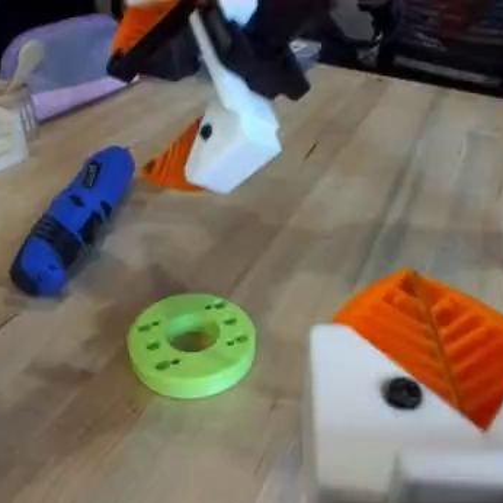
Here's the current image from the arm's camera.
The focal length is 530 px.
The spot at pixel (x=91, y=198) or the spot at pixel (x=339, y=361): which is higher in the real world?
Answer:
The spot at pixel (x=339, y=361).
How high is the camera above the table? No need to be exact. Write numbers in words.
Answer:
Twenty-nine centimetres.
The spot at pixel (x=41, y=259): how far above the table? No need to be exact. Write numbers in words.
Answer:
Three centimetres.
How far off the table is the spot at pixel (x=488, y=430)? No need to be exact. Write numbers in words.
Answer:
Twenty-two centimetres.
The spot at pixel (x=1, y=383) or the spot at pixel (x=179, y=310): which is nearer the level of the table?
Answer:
The spot at pixel (x=1, y=383).
